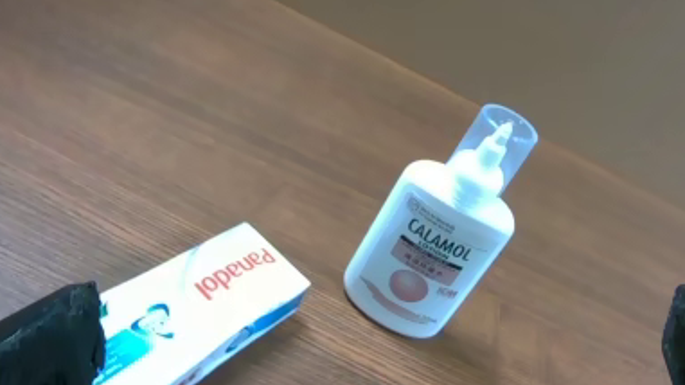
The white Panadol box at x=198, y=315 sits 25 centimetres from the camera.
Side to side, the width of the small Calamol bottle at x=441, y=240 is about 6 centimetres.
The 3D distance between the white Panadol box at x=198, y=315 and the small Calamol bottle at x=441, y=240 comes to 12 centimetres.
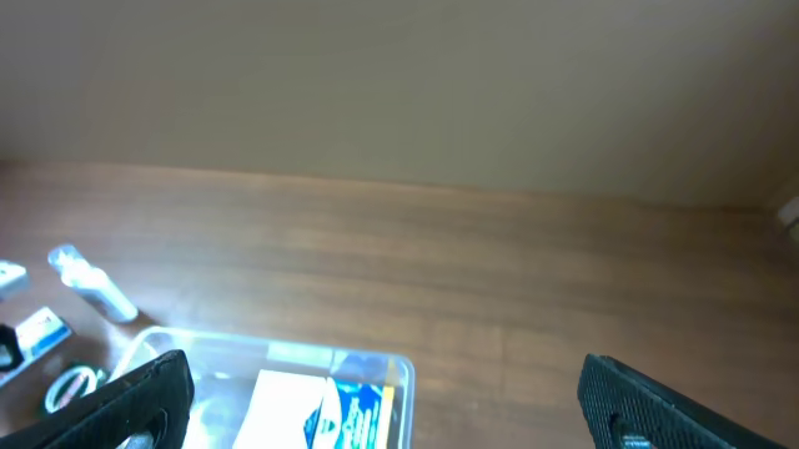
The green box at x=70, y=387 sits 49 centimetres from the camera.
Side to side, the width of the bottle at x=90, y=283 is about 4 centimetres.
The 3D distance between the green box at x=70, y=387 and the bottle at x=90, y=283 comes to 13 centimetres.
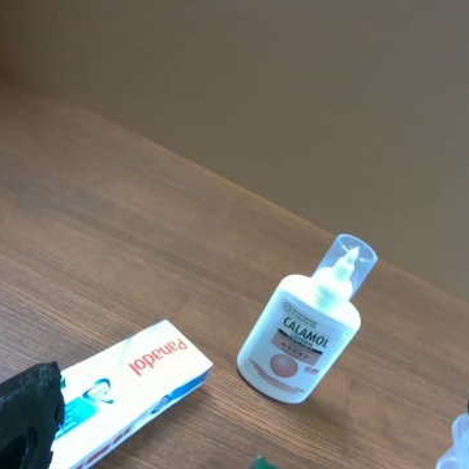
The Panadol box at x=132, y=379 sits 25 centimetres from the camera.
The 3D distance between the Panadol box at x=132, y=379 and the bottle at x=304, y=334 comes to 11 centimetres.
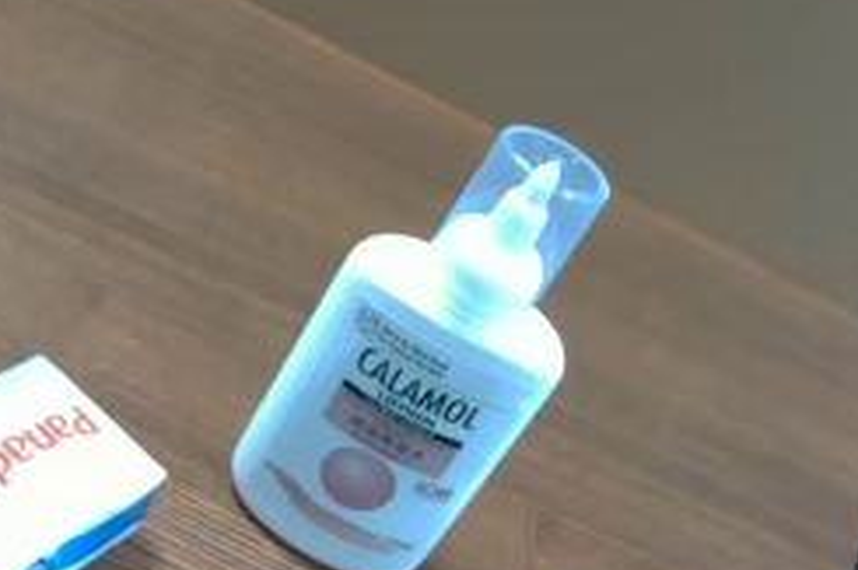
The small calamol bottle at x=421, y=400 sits 29 centimetres from the camera.
